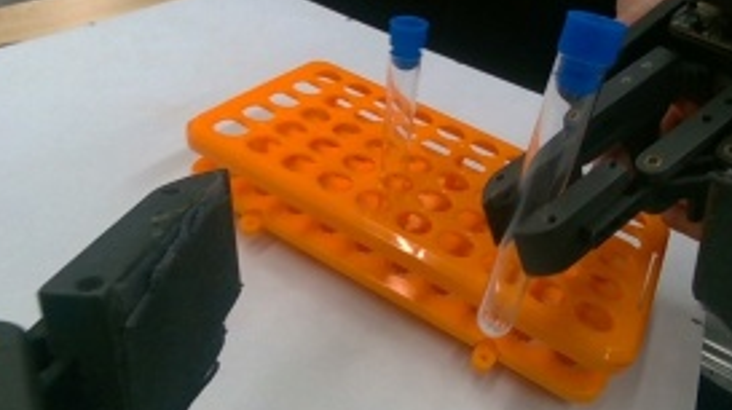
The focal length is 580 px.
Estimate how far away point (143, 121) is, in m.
0.374
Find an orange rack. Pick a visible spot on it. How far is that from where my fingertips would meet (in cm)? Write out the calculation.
Where the fingertips would meet: at (460, 225), depth ≈ 11.2 cm
Orange rack: at (384, 223), depth ≈ 26.8 cm
Ahead = object depth − fingertip depth = 26.8 − 11.2 = 15.6 cm
Right of the fingertips ≈ -2.0 cm
Down from the fingertips ≈ 0.8 cm
Distance = √(ahead² + right² + down²) = √(15.6² + (-2.0)² + 0.8²) = 15.7 cm
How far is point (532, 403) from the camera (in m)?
0.264
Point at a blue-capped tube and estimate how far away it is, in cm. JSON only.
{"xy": [591, 38], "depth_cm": 14.8}
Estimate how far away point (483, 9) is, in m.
1.149
